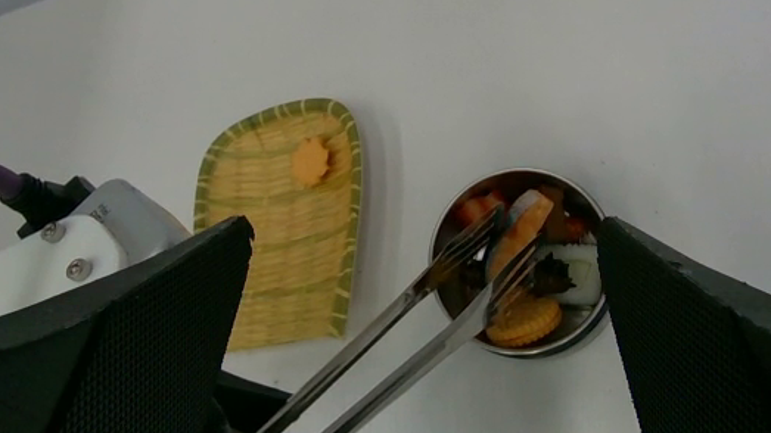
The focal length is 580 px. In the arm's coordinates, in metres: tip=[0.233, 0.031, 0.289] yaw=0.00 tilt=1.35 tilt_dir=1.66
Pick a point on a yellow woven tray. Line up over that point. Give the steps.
Yellow woven tray: at (297, 290)
Where the gripper would land: (565, 336)
Offset right in the image ≈ -0.213 m
Offset up in the image ≈ 0.050 m
Image right, in the arm's axes = (cos(yaw), sin(yaw)) = (cos(0.00), sin(0.00)) = (1.000, 0.000)
Image up, in the arm's axes = (-sin(yaw), cos(yaw)) = (0.000, 1.000)
Move = offset right * image right + offset up * image up = -0.213 * (1.000, 0.000) + 0.050 * (0.000, 1.000) = (-0.213, 0.050) m
Goal = tip + move = (0.233, 0.031) + (-0.213, 0.050) = (0.020, 0.081) m
Distance to move = sqrt((-0.213)^2 + 0.050^2) = 0.219 m
Lined up before moving (within 0.02 m)? 0.219 >= 0.02, so no
